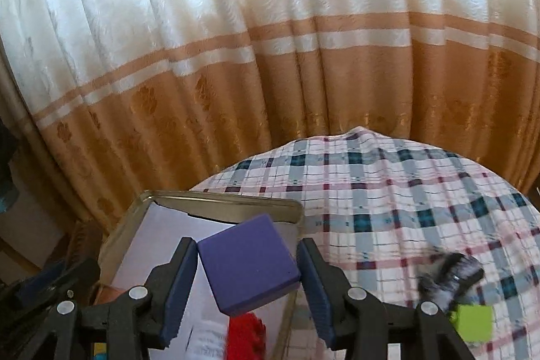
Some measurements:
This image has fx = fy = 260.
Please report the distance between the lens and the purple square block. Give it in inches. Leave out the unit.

4.1

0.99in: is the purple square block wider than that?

Yes

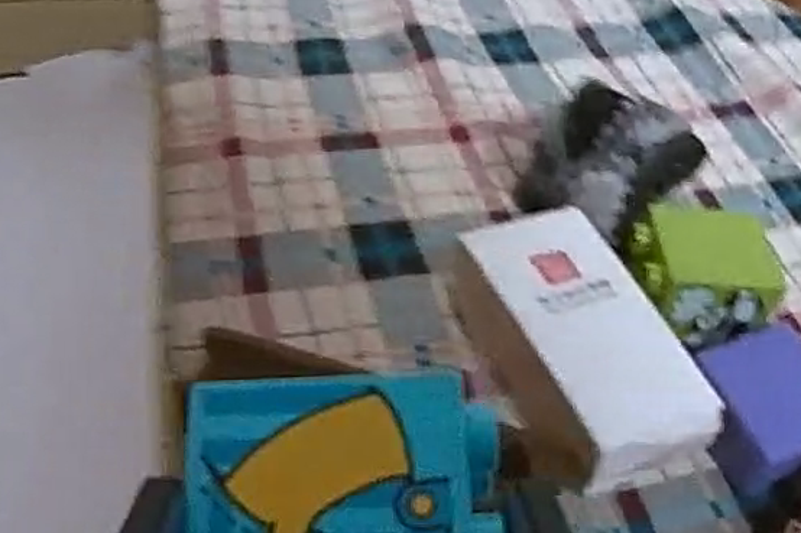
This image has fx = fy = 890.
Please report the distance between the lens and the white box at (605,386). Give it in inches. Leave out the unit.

8.3

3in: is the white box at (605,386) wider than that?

No

